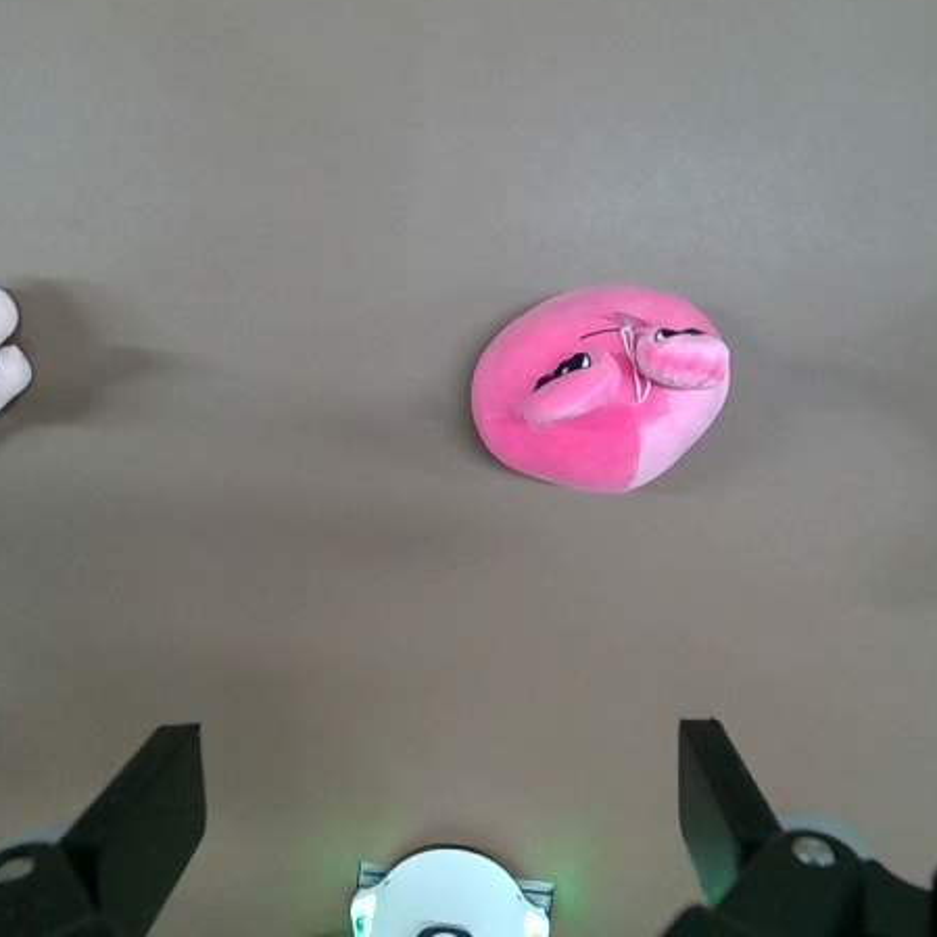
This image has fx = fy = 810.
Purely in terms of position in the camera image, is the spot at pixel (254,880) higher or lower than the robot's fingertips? Lower.
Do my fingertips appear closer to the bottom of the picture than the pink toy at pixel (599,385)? Yes.
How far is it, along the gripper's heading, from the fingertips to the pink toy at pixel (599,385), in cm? 34.2 centimeters.
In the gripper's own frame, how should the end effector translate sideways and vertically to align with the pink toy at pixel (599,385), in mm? 78 millimeters right; 54 millimeters up.
